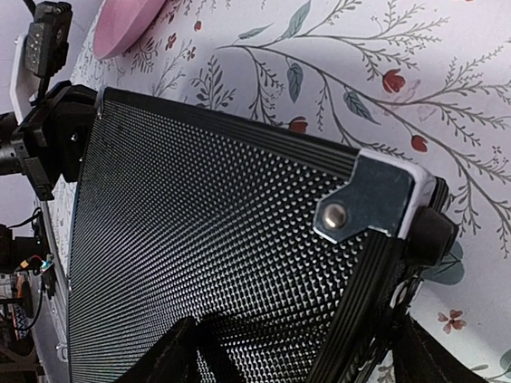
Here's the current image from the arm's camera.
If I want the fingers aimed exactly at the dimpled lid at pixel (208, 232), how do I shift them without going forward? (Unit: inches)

left by 1.0 in, up by 1.3 in

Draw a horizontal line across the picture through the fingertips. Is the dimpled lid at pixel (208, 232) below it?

no

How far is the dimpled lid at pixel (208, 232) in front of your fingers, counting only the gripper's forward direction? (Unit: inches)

0.5 in

